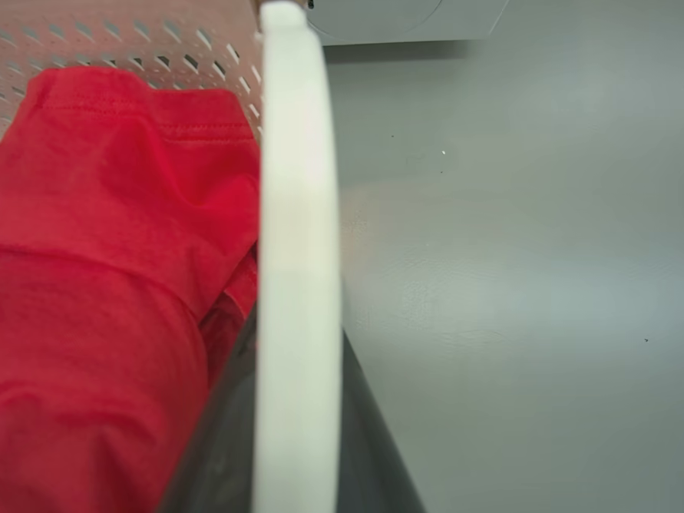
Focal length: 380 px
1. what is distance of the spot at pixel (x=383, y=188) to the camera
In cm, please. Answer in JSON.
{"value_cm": 24.7}
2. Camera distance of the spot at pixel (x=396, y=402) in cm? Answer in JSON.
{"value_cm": 22.5}
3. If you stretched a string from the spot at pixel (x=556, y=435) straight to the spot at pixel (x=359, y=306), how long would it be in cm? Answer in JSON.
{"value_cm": 13.2}
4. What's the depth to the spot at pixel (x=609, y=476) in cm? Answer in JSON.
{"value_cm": 20.2}
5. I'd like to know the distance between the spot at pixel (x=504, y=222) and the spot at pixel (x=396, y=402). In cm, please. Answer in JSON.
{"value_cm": 12.5}
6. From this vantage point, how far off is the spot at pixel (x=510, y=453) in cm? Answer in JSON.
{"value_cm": 21.5}
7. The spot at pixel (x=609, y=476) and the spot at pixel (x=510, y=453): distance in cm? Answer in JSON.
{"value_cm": 4.9}
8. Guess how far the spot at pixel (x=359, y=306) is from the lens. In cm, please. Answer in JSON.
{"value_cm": 23.7}
